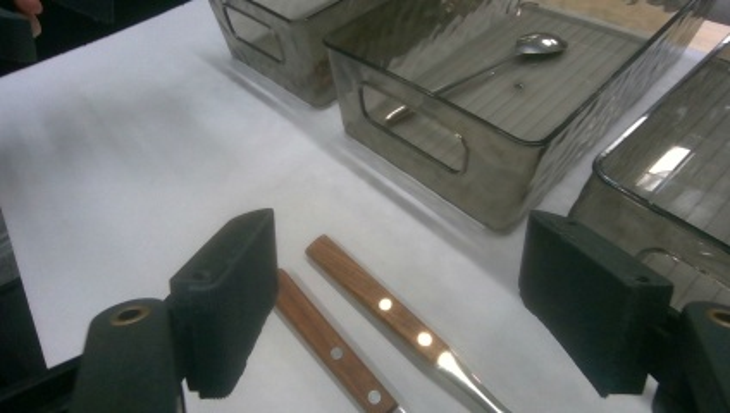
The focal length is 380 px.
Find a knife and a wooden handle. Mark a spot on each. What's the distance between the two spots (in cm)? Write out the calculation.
Knife: at (333, 260), depth ≈ 21.6 cm
Wooden handle: at (295, 305), depth ≈ 20.2 cm
Offset across the image ≈ 2.9 cm
Depth offset = 21.6 − 20.2 = 1.4 cm
Straight-line distance = √(offset across the image² + depth offset²) = √(2.9² + 1.4²) = 3.2 cm
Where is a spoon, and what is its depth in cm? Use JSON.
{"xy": [536, 43], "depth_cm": 32.9}
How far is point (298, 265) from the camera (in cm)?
22.8
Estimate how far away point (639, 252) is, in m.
0.15
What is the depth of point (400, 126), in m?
0.29
